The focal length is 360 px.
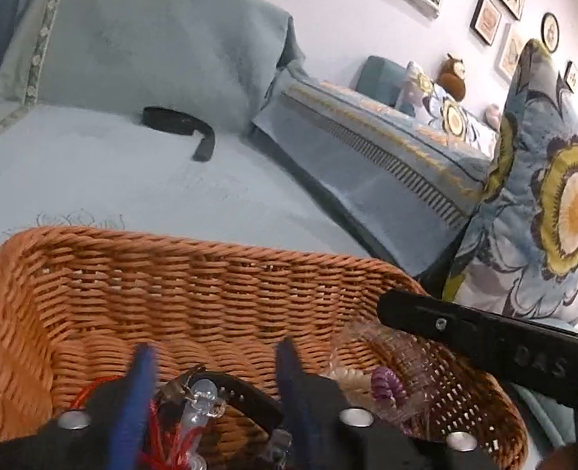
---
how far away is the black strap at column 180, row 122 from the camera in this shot ~827 millimeters.
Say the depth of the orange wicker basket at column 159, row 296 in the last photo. ~202 millimeters.
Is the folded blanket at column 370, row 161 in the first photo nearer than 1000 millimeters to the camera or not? Yep.
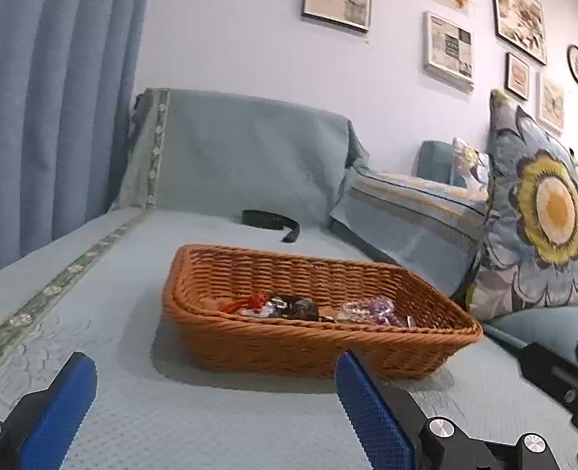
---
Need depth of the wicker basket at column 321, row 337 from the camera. ~250 millimeters.
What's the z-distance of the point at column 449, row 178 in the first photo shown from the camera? ~519 millimeters.
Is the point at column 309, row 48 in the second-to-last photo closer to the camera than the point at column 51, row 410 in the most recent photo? Nope.
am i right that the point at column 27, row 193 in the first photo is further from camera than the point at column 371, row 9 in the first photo Nope.
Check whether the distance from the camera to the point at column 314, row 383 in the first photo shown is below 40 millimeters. Nope.
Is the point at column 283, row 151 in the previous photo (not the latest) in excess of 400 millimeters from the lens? Yep.
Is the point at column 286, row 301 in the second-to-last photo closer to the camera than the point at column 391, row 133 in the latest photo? Yep.
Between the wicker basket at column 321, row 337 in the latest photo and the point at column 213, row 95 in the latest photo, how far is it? ~1166 millimeters.
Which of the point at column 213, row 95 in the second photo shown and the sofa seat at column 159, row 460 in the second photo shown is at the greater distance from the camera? The point at column 213, row 95 in the second photo shown.
